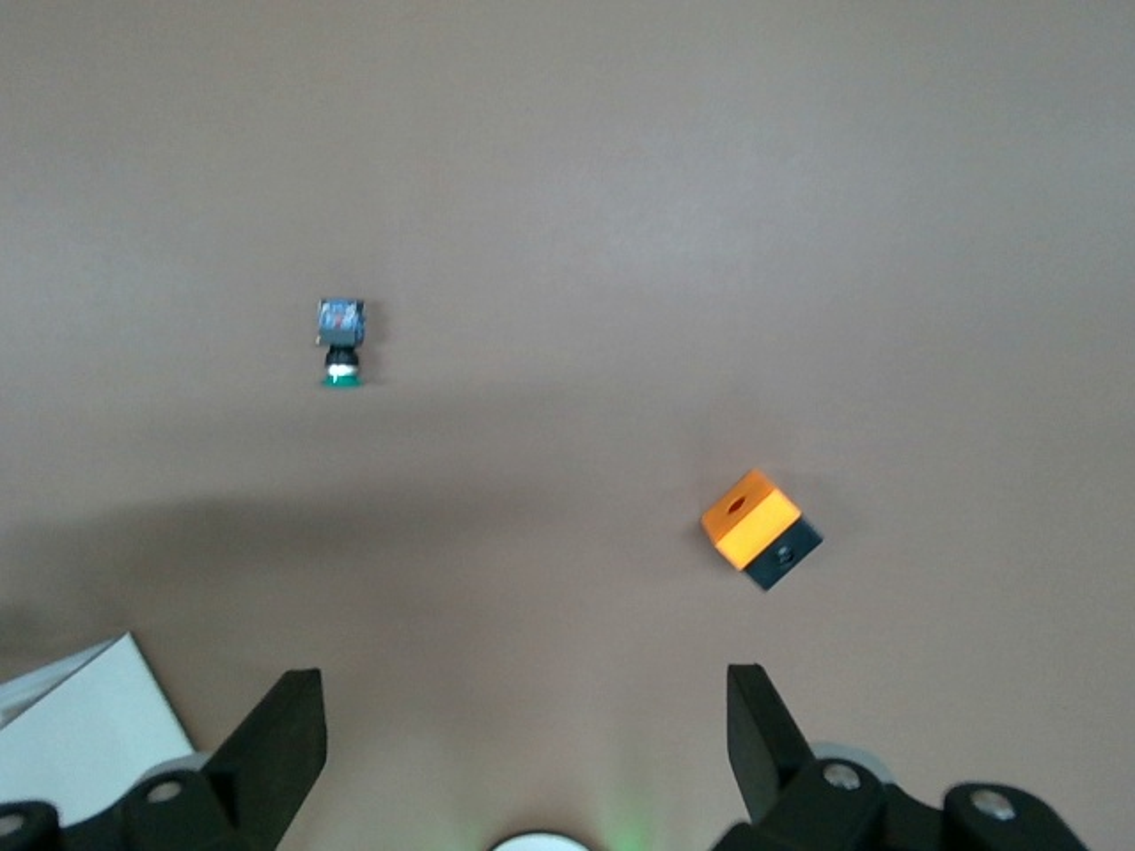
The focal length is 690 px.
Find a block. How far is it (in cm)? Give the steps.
Pixel: (754, 523)
Edge pixels: (726, 495), (792, 566)
Span in pixels = √((792 − 726)² + (566 − 495)²) = 97 px
True span ≈ 8.8 cm
Distance = focal length × true span ÷ span in pixels = 690 × 8.8 ÷ 97 = 62.6 cm
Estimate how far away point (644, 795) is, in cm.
74.4
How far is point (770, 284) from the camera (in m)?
0.63
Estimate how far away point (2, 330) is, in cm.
64.3
